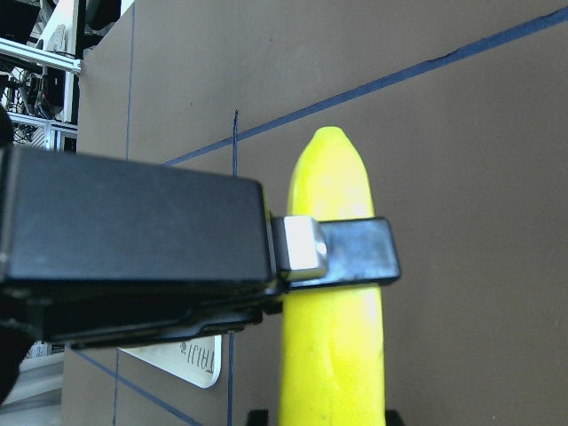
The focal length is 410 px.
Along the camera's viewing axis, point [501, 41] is 303mm out.
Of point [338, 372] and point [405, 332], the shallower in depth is point [338, 372].
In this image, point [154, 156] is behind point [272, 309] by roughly 622mm.
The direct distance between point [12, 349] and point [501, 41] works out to 346mm.
